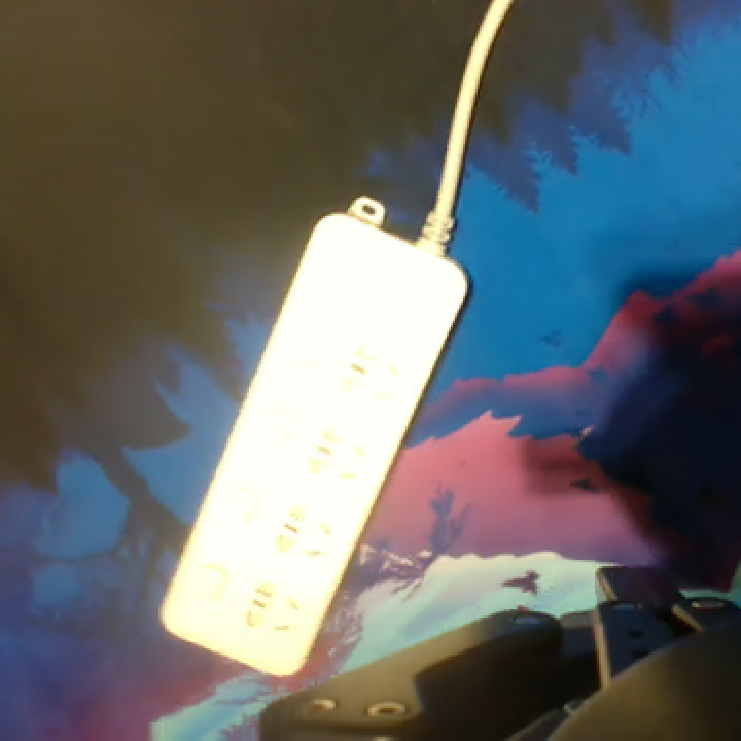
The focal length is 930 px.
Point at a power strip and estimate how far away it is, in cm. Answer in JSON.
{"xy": [377, 291], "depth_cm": 42.2}
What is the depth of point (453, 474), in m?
0.458
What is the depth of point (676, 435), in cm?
44.9
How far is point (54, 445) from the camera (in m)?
0.461
